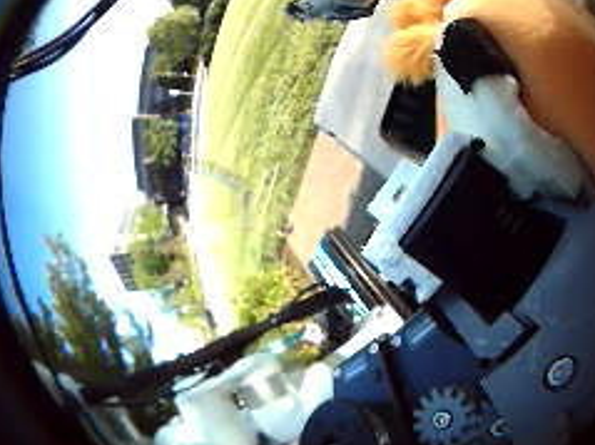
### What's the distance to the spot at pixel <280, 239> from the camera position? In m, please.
Estimated at 2.57 m.

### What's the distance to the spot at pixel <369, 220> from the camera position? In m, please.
Estimated at 1.25 m.

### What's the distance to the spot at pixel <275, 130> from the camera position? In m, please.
Estimated at 2.17 m.

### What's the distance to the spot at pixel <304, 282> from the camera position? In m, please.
Estimated at 2.22 m.

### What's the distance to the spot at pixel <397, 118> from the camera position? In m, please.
Estimated at 0.34 m.

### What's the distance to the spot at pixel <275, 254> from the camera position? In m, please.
Estimated at 2.79 m.

